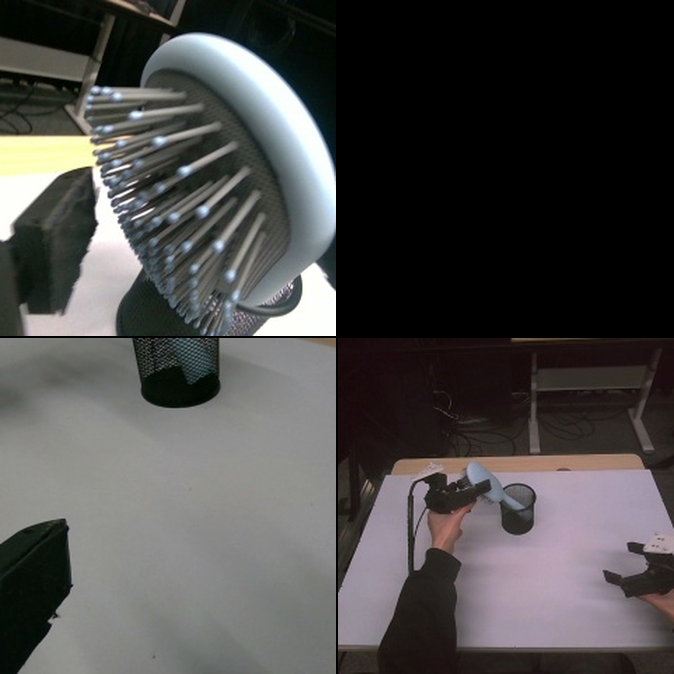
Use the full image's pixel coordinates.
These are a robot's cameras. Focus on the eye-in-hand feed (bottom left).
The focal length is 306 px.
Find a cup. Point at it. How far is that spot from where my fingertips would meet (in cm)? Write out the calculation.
Where the fingertips would meet: pixel (211, 523), depth ~ 11.2 cm
Cup: pixel (175, 371), depth ~ 27.3 cm
Forward = object depth - fingertip depth = 27.3 - 11.2 = 16.1 cm
Right of the fingertips ~ -1.9 cm
Down from the fingertips ~ -12.8 cm
Distance = sqrt(forward**2 + right**2 + down**2) = sqrt(16.1**2 + (-1.9)**2 + (-12.8)**2) = 20.7 cm
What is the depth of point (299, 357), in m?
0.348
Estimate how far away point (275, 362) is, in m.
0.345
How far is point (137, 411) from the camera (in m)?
0.295
